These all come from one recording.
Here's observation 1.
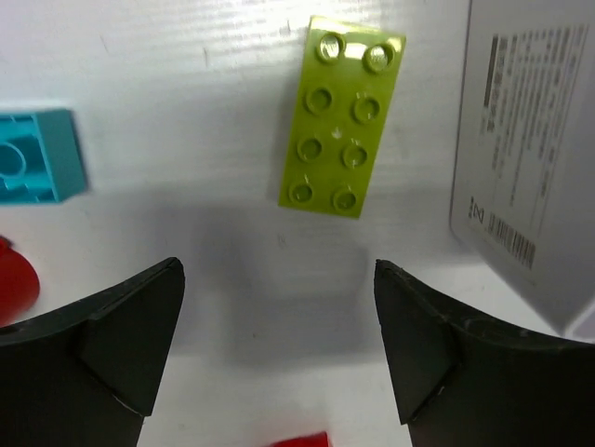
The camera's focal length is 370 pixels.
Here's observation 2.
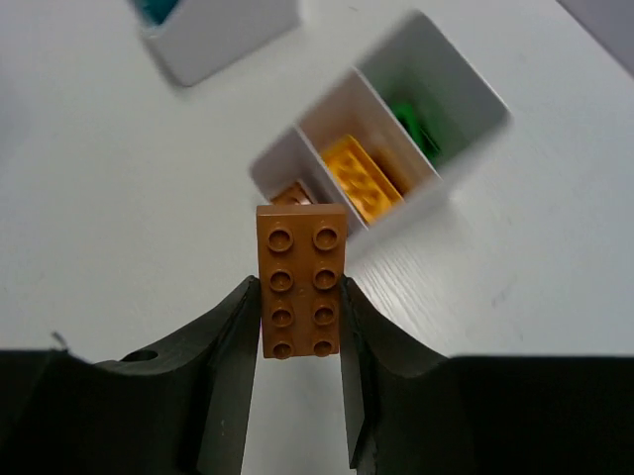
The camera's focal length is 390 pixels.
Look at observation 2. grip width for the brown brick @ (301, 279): 2.9 cm
